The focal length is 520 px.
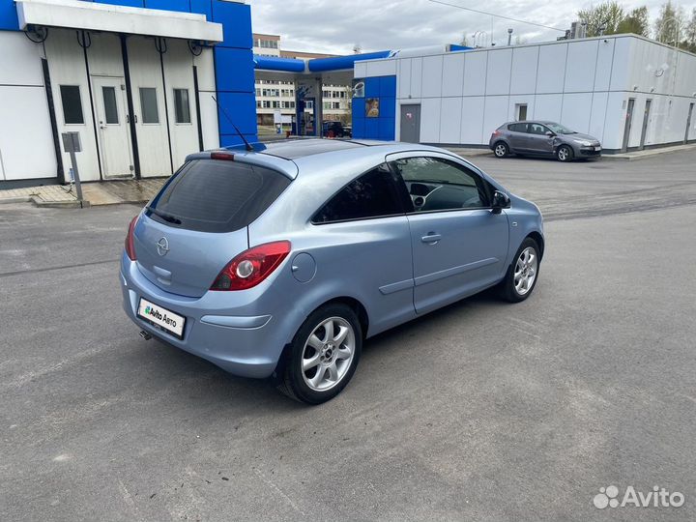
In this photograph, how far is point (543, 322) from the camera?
16.0ft

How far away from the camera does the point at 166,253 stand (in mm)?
3398

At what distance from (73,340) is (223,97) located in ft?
40.1

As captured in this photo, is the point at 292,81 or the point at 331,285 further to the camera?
the point at 292,81

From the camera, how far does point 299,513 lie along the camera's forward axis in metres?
2.50

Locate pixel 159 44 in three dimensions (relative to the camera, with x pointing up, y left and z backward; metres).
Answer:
(5.77, 5.02, -13.88)

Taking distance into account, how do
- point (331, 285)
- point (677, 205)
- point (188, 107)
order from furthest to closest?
1. point (188, 107)
2. point (677, 205)
3. point (331, 285)

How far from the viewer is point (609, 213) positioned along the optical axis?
10.9 metres

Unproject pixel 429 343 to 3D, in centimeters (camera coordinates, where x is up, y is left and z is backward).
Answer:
(-70, -69, -441)

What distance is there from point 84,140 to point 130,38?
9.67 feet

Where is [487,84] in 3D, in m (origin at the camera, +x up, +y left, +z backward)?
(9.31, -7.37, -27.41)

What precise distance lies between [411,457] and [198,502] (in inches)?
45.3

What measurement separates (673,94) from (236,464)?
108 ft

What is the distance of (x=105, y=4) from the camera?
41.9ft

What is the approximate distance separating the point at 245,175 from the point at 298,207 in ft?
1.58

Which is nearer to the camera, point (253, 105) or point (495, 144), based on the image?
point (253, 105)

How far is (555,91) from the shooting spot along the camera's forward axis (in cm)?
2491

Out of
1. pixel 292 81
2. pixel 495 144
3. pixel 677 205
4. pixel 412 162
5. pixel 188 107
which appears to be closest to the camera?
pixel 412 162

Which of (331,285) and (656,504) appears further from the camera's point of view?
(331,285)

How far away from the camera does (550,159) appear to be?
2277 centimetres

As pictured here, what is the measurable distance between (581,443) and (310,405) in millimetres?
1660

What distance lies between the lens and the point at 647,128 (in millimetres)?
26266

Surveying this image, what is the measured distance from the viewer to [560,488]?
2.67 m
